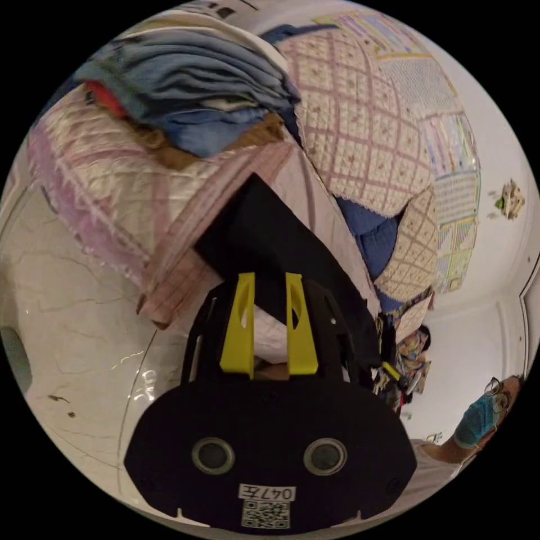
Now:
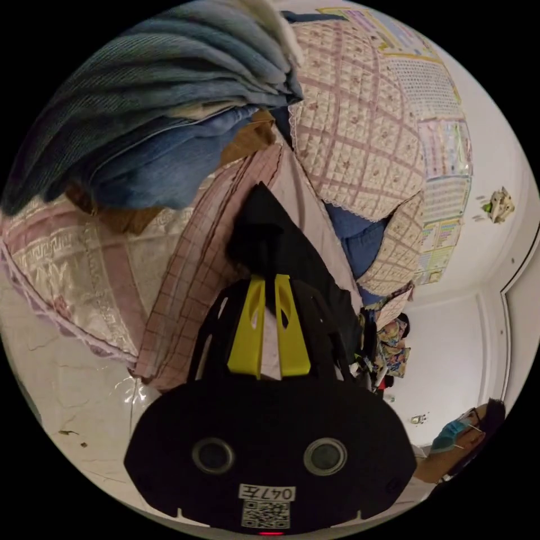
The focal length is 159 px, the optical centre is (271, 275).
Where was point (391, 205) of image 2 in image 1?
[401, 200]
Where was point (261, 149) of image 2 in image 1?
[271, 143]
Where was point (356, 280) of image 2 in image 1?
[373, 281]
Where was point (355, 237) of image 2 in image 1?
[369, 234]
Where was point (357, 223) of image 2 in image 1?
[369, 219]
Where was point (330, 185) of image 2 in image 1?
[338, 179]
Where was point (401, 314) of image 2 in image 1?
[422, 325]
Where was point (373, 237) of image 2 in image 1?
[388, 234]
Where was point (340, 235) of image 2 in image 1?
[354, 232]
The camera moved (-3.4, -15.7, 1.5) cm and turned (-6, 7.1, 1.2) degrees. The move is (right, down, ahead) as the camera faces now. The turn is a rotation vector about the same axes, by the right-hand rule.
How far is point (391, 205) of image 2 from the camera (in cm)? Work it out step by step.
Match in image 1: (401, 200)
Lens distortion: too large to triangulate
Depth by eye ≈ 89.6 cm
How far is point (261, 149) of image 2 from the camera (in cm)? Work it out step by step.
Match in image 1: (271, 143)
Lens distortion: too large to triangulate
Depth by eye ≈ 39.7 cm
